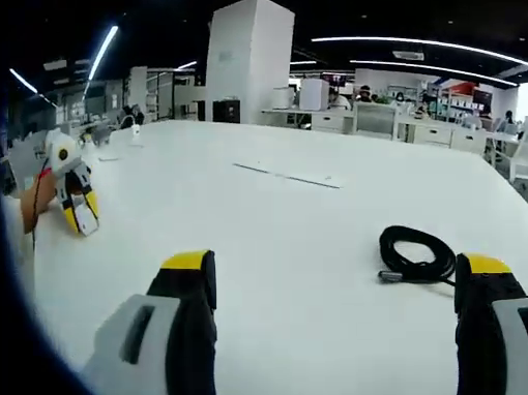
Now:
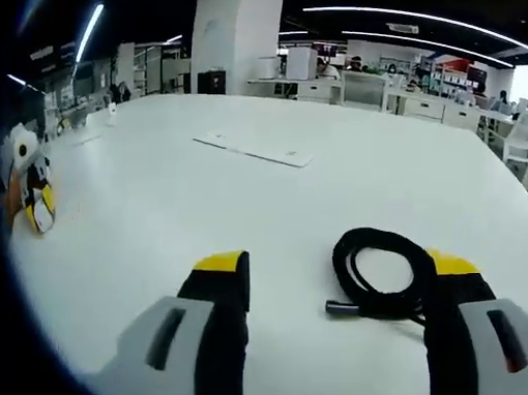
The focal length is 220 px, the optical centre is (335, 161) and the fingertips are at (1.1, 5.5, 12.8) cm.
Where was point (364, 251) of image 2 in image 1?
[398, 242]
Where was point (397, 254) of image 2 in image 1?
[423, 244]
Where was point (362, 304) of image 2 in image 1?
[405, 271]
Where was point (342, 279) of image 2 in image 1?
[386, 259]
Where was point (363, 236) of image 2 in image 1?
[399, 231]
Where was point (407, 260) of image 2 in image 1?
[431, 247]
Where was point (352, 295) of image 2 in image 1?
[395, 268]
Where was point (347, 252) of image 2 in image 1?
[388, 242]
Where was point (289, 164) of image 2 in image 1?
[329, 186]
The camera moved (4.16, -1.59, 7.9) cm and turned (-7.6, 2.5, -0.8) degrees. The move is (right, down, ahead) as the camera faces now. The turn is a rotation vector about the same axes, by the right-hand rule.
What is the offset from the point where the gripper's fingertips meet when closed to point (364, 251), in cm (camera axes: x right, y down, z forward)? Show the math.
Same point in image 1: (398, 242)
Lens distortion: too large to triangulate
Depth: about 19.7 cm
Right of the camera: about 2.8 cm
Down from the camera: about 8.6 cm
Offset = (right, down, depth) - fingertips = (2.8, 8.6, 19.7) - (1.1, 5.5, 12.8) = (1.7, 3.1, 6.9) cm
Between the fingers? no
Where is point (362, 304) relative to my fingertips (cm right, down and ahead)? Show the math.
Same point in image 1: (405, 271)
Lens distortion: large, but it mostly cancels out here
With the camera's turn undone = (405, 271) rotated by (7.6, -2.5, 0.8) degrees = (390, 236)
Parallax in y = 236 - 304 = -68 px
Pixels from centre = 236 - 161 = 75 px
Depth = (focal length * move down - pixels from centre * move ahead) / parallax = (220 * (-1.59) - 75 * 7.9) / (-68) = (-349.8 - 592.5) / (-68) = -942.3 / (-68) = 13.9 cm
Right of the camera: about 2.1 cm
Down from the camera: about 10.8 cm
Offset = (right, down, depth) - fingertips = (2.1, 10.8, 13.9) - (1.1, 5.5, 12.8) = (1.0, 5.3, 1.1) cm
Between the fingers? no
